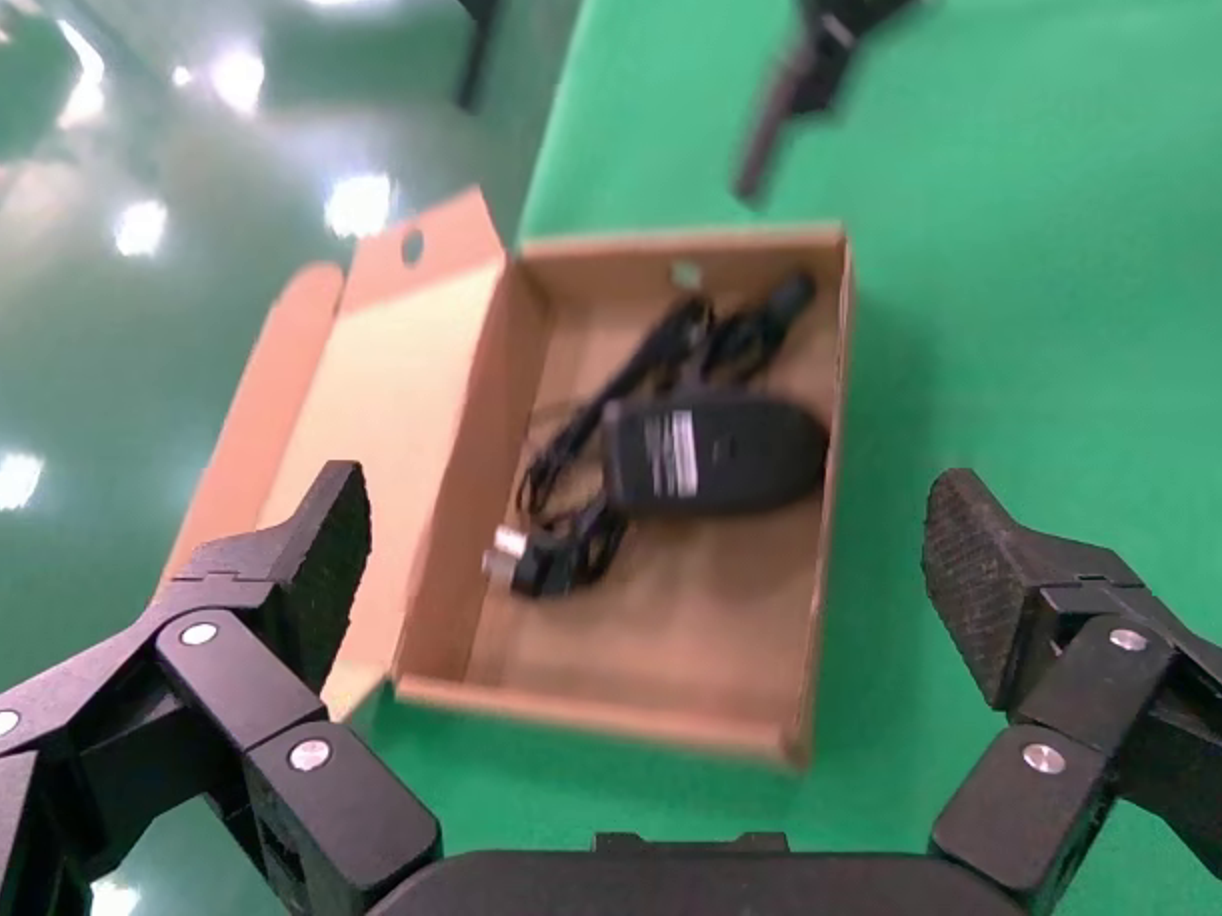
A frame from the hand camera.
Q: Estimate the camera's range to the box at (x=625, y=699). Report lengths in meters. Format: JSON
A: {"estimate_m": 0.386}
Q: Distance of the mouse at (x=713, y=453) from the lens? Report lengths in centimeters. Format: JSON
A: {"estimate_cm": 37.2}
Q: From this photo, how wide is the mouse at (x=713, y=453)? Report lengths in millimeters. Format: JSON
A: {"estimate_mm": 54}
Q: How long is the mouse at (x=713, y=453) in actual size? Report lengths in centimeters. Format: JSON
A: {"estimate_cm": 9.7}
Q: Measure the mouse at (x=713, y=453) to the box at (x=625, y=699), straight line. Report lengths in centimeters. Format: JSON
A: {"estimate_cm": 11.6}
